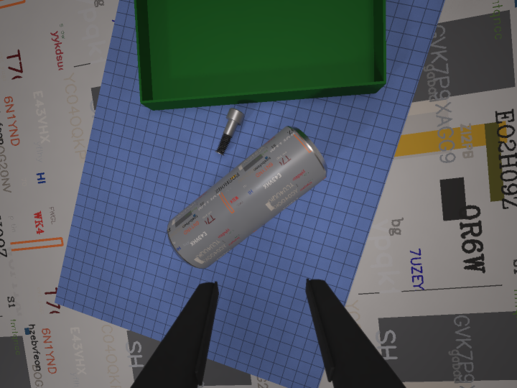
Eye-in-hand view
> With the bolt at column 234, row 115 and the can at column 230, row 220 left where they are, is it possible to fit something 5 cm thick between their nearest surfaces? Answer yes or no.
no
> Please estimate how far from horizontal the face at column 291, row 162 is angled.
1 deg
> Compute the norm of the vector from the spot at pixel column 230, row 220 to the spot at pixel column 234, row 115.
10 cm
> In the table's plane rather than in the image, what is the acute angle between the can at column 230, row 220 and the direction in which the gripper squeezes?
36 deg
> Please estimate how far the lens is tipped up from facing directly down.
6 deg
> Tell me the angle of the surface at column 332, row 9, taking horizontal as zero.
0 deg
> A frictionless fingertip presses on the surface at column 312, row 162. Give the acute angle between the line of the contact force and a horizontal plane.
68 deg
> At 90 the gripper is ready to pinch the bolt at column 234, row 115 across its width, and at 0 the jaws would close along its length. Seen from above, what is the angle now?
64 deg
